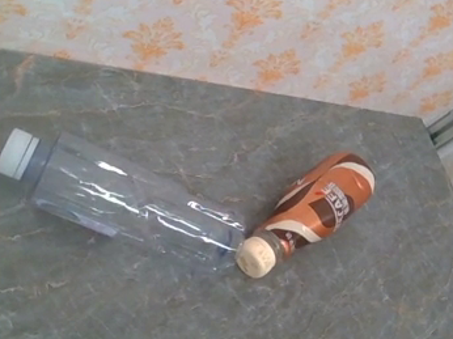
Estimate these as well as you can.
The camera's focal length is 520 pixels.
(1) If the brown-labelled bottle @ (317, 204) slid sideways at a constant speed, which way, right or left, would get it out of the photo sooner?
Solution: Right
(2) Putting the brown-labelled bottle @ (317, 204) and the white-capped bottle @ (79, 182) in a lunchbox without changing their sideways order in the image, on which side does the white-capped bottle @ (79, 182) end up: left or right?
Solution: Left
